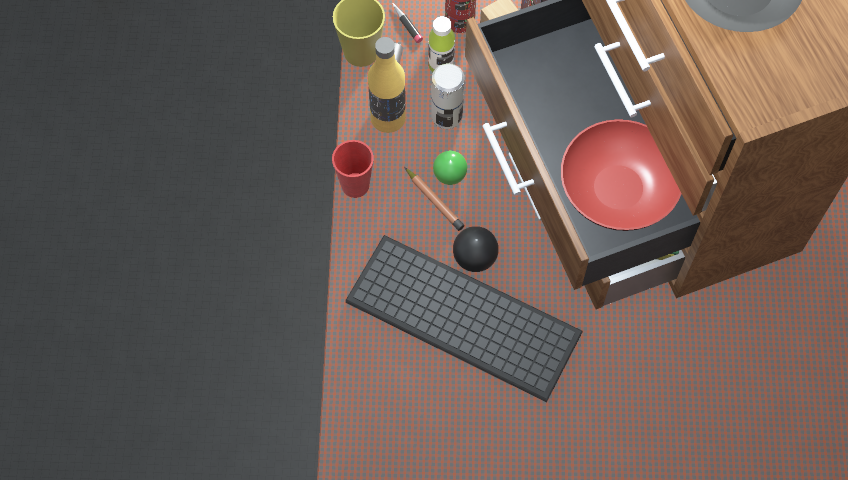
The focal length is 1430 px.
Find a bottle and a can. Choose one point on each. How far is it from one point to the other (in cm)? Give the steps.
Bottle: at (386, 88), depth ≈ 228.5 cm
Can: at (447, 96), depth ≈ 231.3 cm
Gap across the image ≈ 9.9 cm
Depth gap = 231.3 - 228.5 = 2.8 cm
Total distance = sqrt(gap across the image^2 + depth gap^2) = sqrt(9.9^2 + 2.8^2) = 10.3 cm
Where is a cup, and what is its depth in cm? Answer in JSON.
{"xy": [357, 25], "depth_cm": 246.1}
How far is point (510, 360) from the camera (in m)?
2.234
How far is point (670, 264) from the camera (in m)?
2.215
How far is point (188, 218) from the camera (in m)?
3.296
